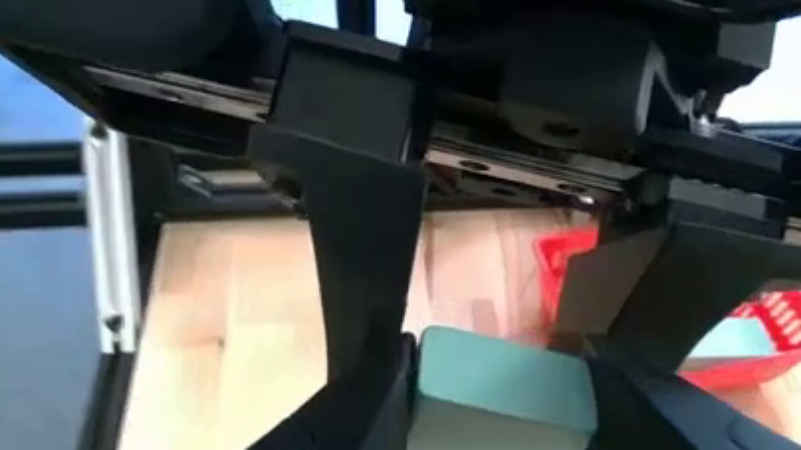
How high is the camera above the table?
About 35.6 cm.
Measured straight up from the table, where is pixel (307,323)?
About 0.0 cm.
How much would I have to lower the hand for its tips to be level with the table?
About 26.2 cm.
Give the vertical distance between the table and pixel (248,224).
About 0.0 cm.
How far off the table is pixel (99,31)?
About 30.3 cm.
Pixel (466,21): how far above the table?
About 30.0 cm.
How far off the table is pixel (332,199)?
About 28.0 cm.
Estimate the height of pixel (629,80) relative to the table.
About 29.7 cm.
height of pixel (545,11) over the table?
About 30.2 cm.
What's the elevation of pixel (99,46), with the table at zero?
About 30.1 cm.
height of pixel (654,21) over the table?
About 30.3 cm.
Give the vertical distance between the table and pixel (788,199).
About 27.4 cm.
